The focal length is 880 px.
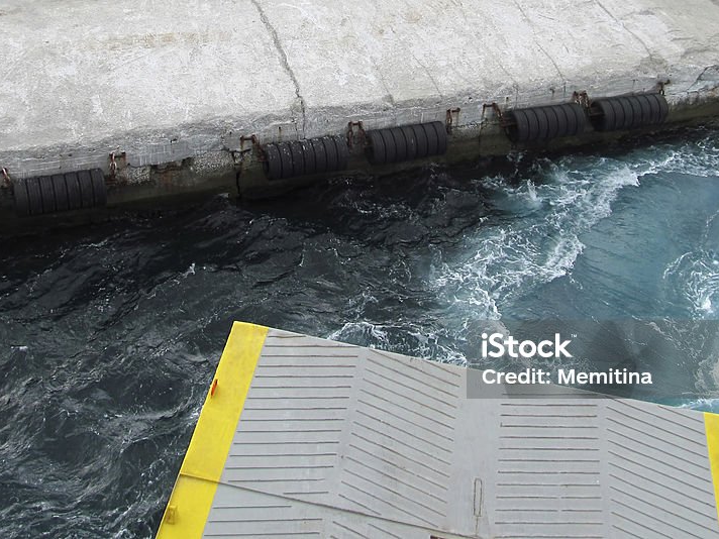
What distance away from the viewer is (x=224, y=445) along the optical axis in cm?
1482

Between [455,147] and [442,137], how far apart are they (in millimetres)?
1352

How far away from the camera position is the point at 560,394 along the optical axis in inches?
617

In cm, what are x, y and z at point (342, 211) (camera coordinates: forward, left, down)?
(2644, 50, -175)

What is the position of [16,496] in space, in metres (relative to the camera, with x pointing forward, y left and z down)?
(18.91, 7.36, 4.87)

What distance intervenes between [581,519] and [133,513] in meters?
9.57

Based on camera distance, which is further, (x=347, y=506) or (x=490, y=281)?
(x=490, y=281)

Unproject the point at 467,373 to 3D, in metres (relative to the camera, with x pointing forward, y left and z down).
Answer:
(15.96, -1.96, 1.90)

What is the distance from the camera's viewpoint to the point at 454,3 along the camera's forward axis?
3149 centimetres

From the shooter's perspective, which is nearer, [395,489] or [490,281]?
[395,489]

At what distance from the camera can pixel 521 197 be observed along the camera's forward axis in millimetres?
27278

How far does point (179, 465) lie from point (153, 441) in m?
0.93

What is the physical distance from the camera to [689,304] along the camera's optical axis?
23.9 m

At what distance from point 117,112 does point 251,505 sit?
15.5 meters

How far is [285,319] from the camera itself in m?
23.0

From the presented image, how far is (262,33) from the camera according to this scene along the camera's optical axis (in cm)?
2918

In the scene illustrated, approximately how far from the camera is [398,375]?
51.7 feet

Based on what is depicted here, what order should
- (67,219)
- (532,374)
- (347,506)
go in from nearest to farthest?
(347,506) < (532,374) < (67,219)

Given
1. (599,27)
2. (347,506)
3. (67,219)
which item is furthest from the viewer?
(599,27)

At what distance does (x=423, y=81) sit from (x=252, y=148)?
6.08 m

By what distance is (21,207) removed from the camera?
943 inches

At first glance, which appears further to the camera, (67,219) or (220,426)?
(67,219)

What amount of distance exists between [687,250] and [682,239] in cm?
52
